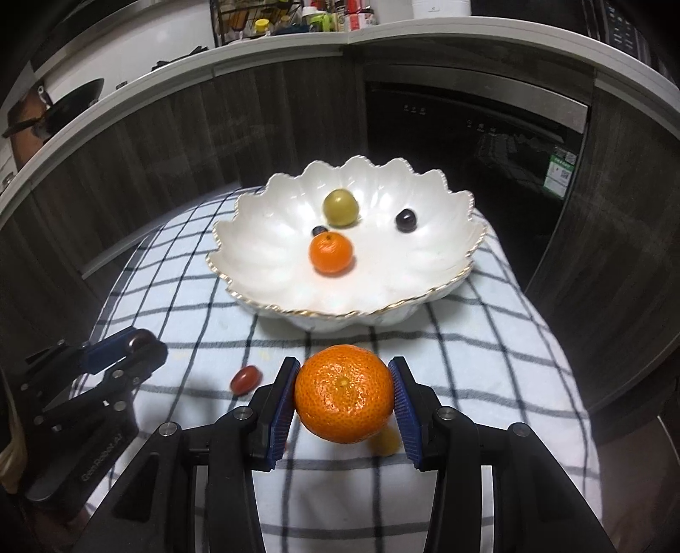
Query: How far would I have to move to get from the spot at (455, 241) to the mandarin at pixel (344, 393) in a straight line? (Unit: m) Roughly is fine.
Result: 0.22
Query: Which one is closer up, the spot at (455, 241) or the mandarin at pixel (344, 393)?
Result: mandarin at pixel (344, 393)
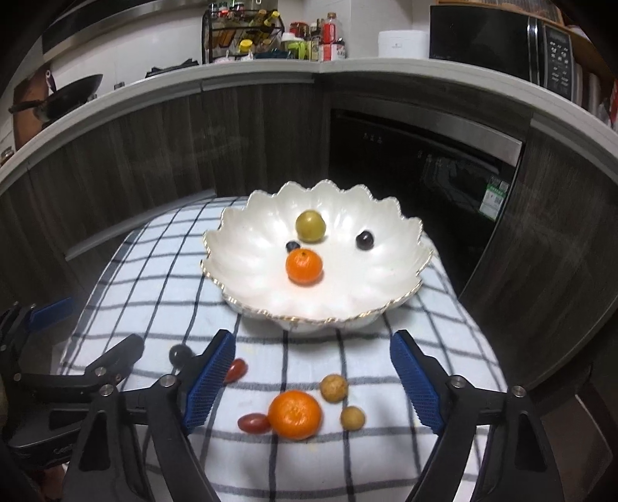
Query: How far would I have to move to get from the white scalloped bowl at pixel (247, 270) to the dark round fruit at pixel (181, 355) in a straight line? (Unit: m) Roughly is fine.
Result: 0.15
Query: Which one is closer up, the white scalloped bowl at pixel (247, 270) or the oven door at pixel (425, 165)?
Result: white scalloped bowl
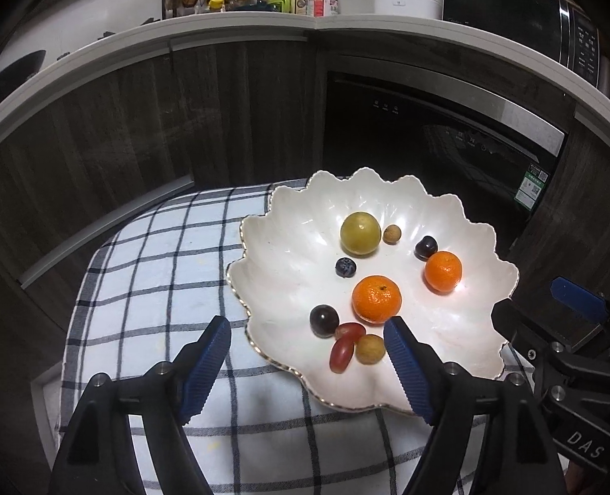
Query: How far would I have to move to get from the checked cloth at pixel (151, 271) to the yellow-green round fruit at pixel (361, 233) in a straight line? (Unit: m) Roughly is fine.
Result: 0.26
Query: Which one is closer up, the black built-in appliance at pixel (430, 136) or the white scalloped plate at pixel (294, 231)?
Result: white scalloped plate
